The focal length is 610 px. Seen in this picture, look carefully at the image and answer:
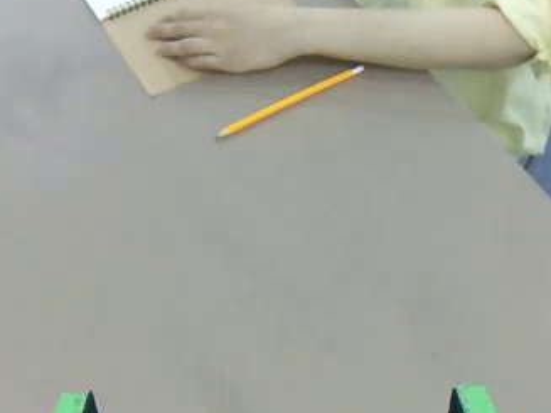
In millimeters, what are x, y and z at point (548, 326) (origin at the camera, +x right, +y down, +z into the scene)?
(244, 105, 504)

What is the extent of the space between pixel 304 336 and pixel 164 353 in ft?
0.377

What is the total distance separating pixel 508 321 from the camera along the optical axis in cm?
50.6

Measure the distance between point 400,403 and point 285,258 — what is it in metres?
0.158

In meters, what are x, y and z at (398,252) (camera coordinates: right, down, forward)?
(0.109, 0.040, 0.537)

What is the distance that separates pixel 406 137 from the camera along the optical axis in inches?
23.77

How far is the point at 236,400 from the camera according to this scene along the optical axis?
1.523ft

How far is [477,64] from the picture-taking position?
606 millimetres

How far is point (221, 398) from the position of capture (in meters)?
0.464

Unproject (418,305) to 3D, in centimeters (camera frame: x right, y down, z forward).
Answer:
(12.3, 8.5, 51.1)

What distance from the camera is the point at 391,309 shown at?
0.509 metres

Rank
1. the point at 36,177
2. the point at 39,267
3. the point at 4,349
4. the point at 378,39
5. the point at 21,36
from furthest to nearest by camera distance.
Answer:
the point at 21,36
the point at 378,39
the point at 36,177
the point at 39,267
the point at 4,349

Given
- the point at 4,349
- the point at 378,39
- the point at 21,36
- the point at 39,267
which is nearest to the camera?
the point at 4,349

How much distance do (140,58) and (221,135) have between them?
0.142 m

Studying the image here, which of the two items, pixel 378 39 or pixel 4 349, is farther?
pixel 378 39

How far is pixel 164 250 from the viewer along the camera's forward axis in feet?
1.735

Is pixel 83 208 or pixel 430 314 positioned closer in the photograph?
pixel 430 314

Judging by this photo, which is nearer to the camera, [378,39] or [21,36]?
[378,39]

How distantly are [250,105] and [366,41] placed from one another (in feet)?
0.447

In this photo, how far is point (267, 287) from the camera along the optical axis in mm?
515

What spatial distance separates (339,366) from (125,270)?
0.199 meters

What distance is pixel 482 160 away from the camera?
0.594 metres

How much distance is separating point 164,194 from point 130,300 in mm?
107
